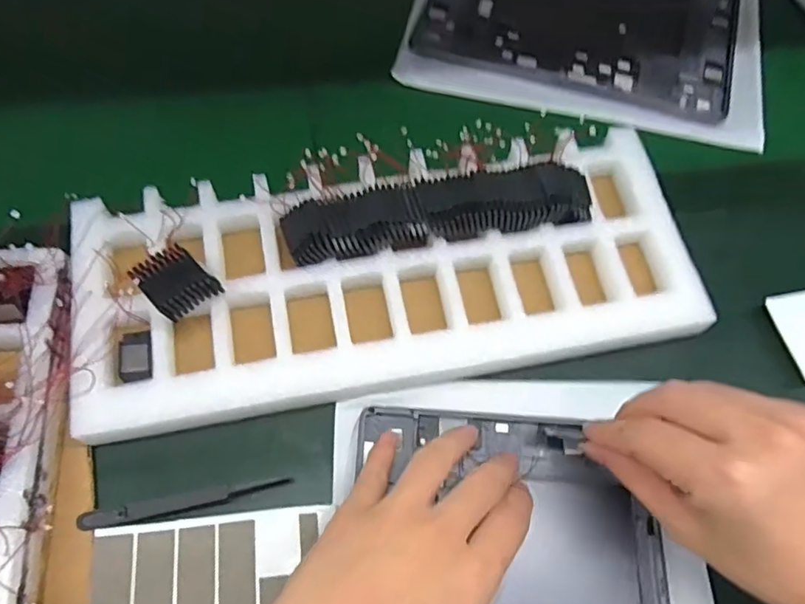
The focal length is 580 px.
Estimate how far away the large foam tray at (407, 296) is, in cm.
35.3
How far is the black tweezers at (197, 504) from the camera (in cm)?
31.3
